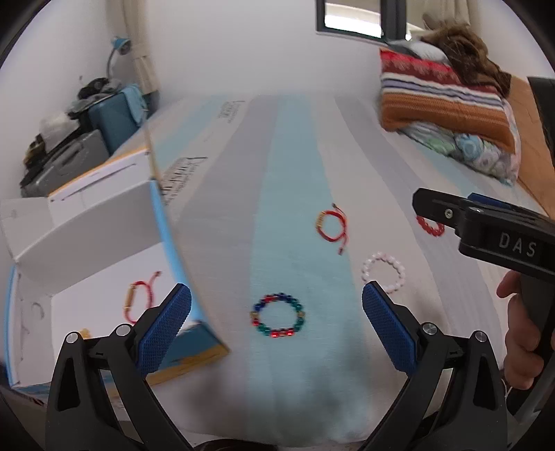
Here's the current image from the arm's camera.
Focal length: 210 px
At what distance from the camera does the striped bedsheet near (288, 156) appear?
a. 569.9 cm b. 56.8 cm c. 122.5 cm d. 264.2 cm
Answer: b. 56.8 cm
Please compute the straight-line distance between the spot at pixel (130, 187) and the striped bedsheet near (288, 156).
a. 145.1 cm b. 42.2 cm c. 78.2 cm
Answer: b. 42.2 cm
If you stretched a string from the teal suitcase near (114, 118) straight to the spot at pixel (326, 162), how long would it be?
a. 59.6 cm b. 35.0 cm c. 101.6 cm d. 173.2 cm
Answer: c. 101.6 cm
Distance of the spot at pixel (164, 284) relative to the open white box near (104, 225)?
a. 13.7 cm b. 29.0 cm c. 61.5 cm
Answer: a. 13.7 cm
What is the distance between the camera and the teal suitcase near (114, 118)?
a. 107.7 cm b. 72.1 cm c. 48.3 cm
Answer: b. 72.1 cm
how about the open white box near (104, 225), is it farther than 20 cm from the camera
a. Yes b. No
Answer: a. Yes
